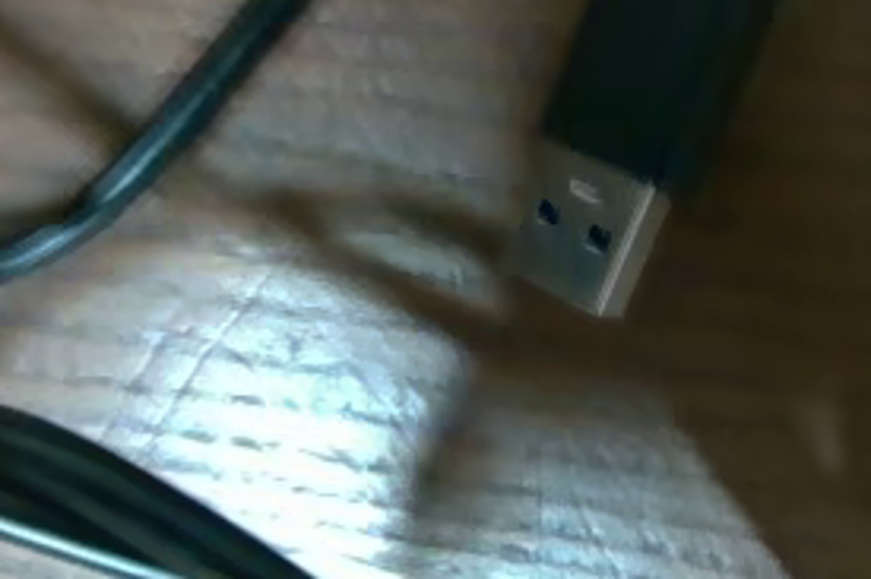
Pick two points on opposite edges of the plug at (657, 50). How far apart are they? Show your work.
Actual size ≈ 1.6 cm
Edges: (584, 21), (743, 84)
Size in pixels = sqrt((743 - 584)^2 + (84 - 21)^2) = 171 px
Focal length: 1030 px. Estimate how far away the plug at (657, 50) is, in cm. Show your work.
Distance from the camera = focal length * actual size / size in pixels = 1030 * 1.6 / 171 = 9.6 cm
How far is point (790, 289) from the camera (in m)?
0.101
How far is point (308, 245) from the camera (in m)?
0.103
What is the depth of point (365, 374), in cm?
10.6
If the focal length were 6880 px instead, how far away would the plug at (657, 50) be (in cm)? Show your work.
Distance from the camera = focal length * actual size / size in pixels = 6880 * 1.6 / 171 = 64.4 cm
